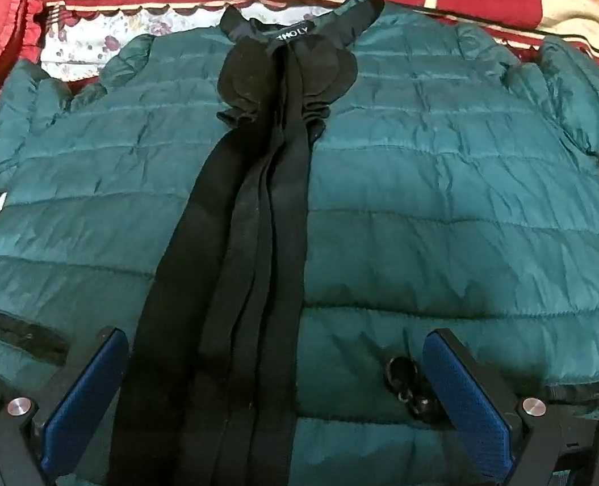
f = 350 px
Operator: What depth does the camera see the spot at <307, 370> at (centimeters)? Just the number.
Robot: 12.6
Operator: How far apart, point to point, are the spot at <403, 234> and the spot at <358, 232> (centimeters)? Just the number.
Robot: 2.1
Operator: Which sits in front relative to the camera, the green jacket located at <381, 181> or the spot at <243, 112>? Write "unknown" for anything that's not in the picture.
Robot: green jacket located at <381, 181>
